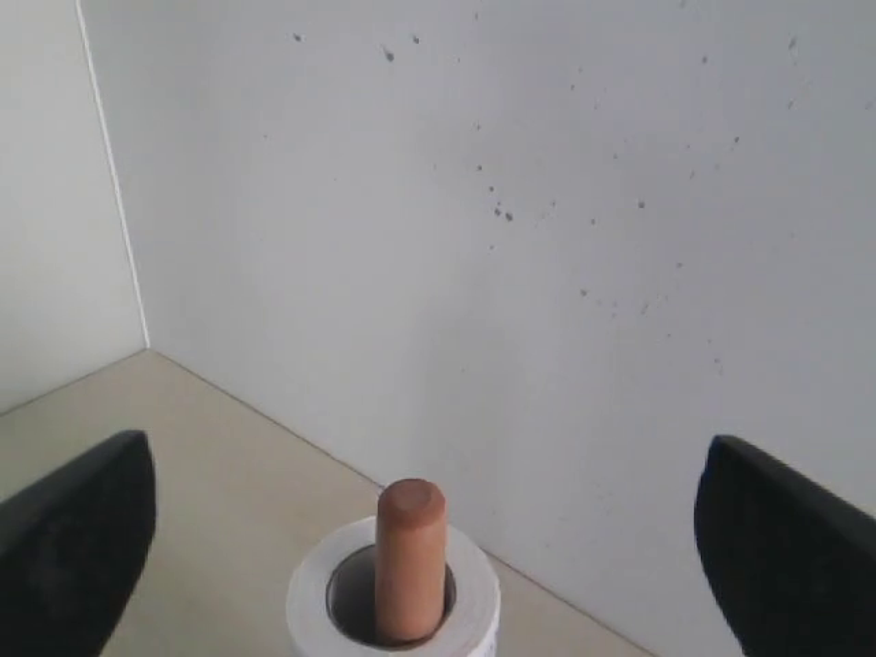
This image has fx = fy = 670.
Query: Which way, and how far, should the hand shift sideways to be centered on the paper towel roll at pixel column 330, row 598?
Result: About 38 mm to the left, I think.
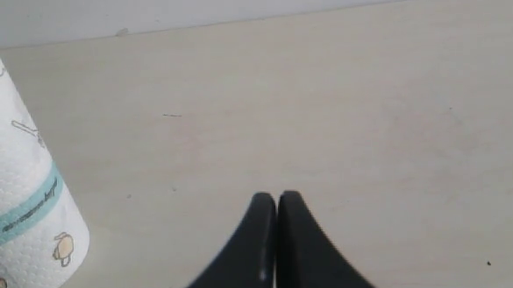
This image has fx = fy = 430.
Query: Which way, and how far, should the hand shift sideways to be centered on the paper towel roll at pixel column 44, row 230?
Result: About 156 mm to the left, I think.
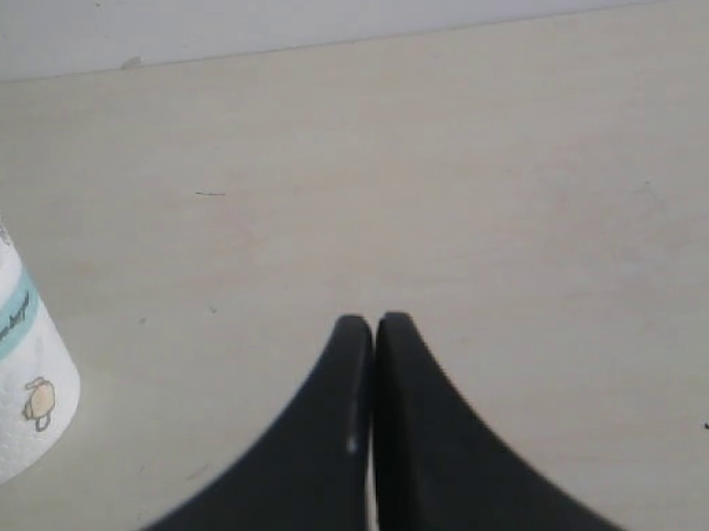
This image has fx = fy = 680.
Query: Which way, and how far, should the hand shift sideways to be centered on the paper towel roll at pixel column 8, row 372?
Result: About 156 mm to the left, I think.
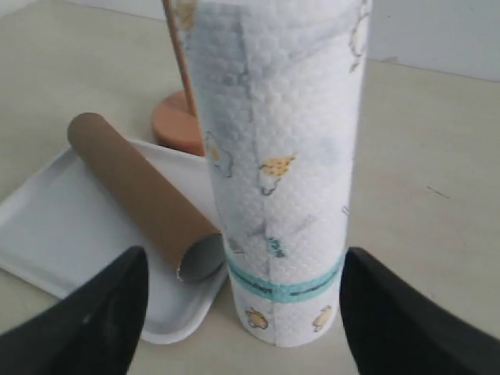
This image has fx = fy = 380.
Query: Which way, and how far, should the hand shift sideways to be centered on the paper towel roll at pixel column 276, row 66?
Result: About 11 mm to the right, I think.
